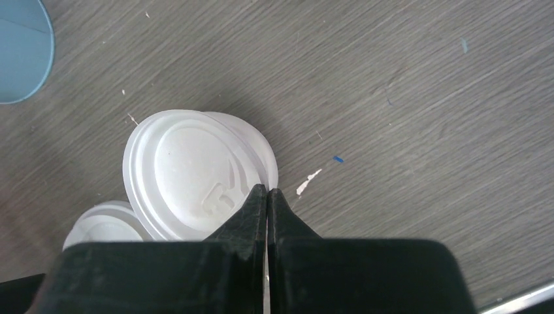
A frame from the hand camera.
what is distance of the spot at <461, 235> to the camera 20.8 cm
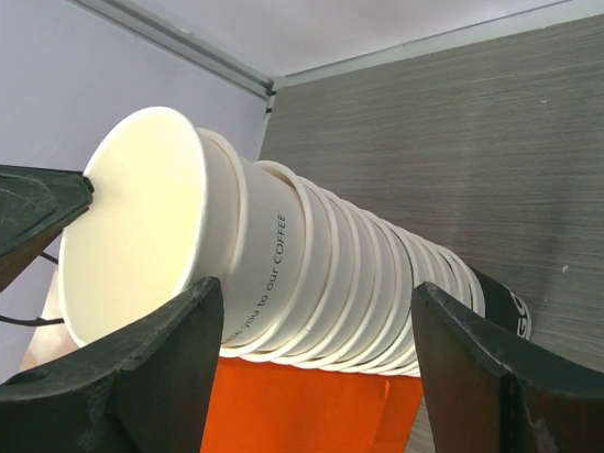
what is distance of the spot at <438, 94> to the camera 48.6 cm
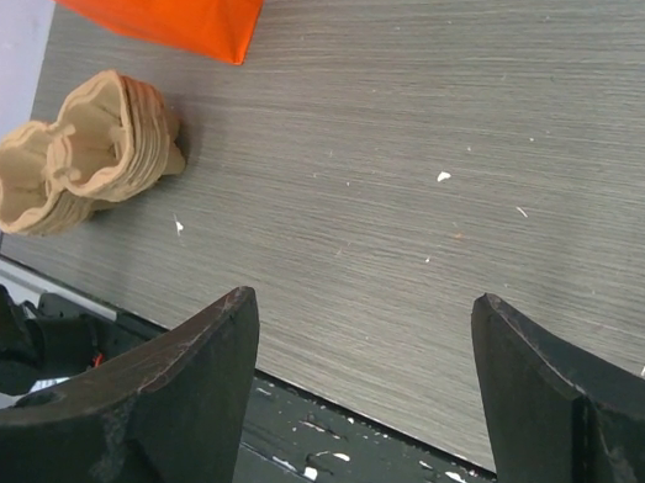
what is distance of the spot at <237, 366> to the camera 13.0 cm
